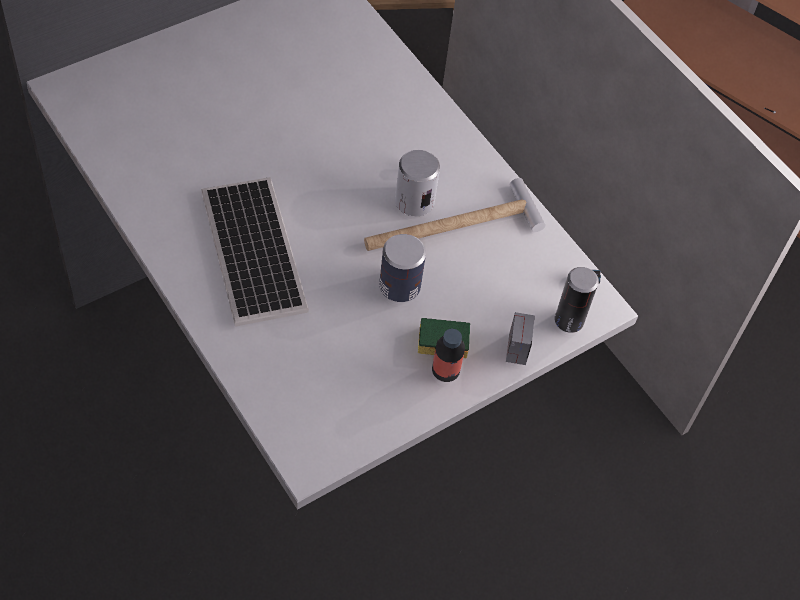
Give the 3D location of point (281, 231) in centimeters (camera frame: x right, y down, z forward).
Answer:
(-21.3, -12.3, 231.9)

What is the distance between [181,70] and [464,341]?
82.4 centimetres

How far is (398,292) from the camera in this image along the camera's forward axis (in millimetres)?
2240

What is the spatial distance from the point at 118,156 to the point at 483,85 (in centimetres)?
108.9

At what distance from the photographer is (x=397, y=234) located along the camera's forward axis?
7.615 ft

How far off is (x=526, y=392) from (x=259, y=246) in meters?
1.035

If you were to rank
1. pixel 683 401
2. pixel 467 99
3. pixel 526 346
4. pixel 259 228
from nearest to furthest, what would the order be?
pixel 526 346 < pixel 259 228 < pixel 683 401 < pixel 467 99

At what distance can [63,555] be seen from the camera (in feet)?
9.166

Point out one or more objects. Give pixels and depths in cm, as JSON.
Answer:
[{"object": "keyboard", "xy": [254, 252], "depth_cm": 228.9}, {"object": "can", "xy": [402, 267], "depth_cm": 218.0}]

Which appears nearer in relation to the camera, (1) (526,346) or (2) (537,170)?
(1) (526,346)

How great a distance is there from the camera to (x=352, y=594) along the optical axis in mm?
2793

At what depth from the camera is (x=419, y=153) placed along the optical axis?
2320 mm

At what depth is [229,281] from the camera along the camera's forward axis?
2251 mm

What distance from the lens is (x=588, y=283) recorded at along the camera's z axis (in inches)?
84.96

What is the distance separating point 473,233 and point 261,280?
40.4 cm

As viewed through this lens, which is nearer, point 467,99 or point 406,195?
point 406,195

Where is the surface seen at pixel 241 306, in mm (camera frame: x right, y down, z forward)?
(-273, 11, 2221)

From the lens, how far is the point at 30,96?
8.288 ft
